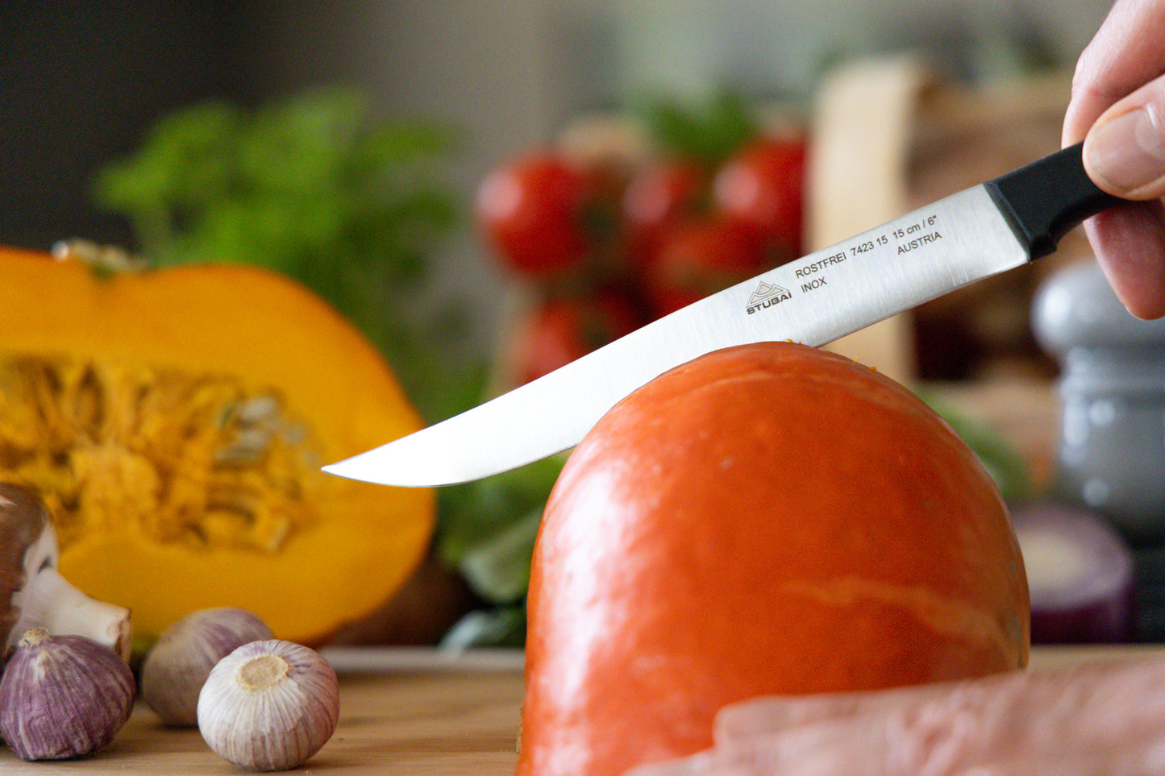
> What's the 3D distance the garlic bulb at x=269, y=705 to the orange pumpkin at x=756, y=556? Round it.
about 12 centimetres
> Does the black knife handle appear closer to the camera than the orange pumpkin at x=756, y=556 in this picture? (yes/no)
no
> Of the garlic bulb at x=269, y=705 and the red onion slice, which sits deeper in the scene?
the red onion slice
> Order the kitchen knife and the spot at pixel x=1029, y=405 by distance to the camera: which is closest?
the kitchen knife
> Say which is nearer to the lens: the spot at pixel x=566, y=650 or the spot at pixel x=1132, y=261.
the spot at pixel x=566, y=650
